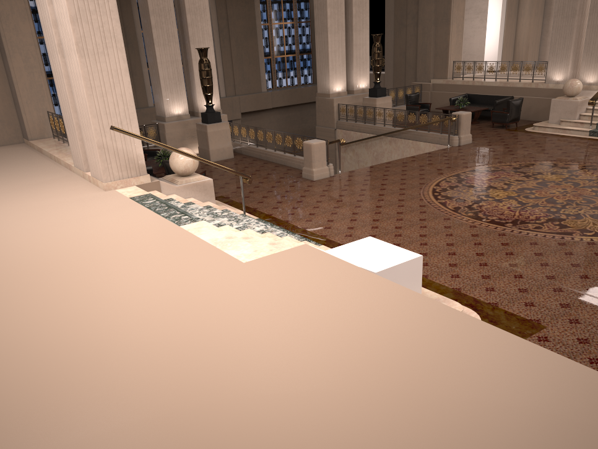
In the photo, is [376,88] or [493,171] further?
[376,88]

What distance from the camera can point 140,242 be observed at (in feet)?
20.3

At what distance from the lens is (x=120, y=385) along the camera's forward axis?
3511 millimetres

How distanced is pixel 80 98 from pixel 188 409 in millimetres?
6436

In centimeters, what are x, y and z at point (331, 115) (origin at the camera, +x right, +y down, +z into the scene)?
(108, -358, 1868)

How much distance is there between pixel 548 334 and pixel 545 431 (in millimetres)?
3015

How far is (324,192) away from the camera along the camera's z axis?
11.3 m

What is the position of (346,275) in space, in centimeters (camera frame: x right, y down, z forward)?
(43, 47, 499)

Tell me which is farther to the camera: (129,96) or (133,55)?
(133,55)

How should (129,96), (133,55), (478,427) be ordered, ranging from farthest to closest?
(133,55), (129,96), (478,427)

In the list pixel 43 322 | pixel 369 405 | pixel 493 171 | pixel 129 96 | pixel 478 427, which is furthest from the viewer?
pixel 493 171

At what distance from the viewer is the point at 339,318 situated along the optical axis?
4.22 meters

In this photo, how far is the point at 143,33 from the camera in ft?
50.4

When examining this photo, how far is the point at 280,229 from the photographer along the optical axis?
8.84m

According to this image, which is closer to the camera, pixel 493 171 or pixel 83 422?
pixel 83 422

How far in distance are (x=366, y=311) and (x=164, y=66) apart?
12667mm

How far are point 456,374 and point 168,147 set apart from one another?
6060 millimetres

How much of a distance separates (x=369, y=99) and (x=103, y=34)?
11.2 metres

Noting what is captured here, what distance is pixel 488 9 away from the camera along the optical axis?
2301cm

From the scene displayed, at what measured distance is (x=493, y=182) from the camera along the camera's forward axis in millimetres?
11296

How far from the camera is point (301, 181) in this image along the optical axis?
1227cm

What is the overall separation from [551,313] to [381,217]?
3.94 m

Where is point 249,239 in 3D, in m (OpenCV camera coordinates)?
(-0.59, 0.18, 6.47)
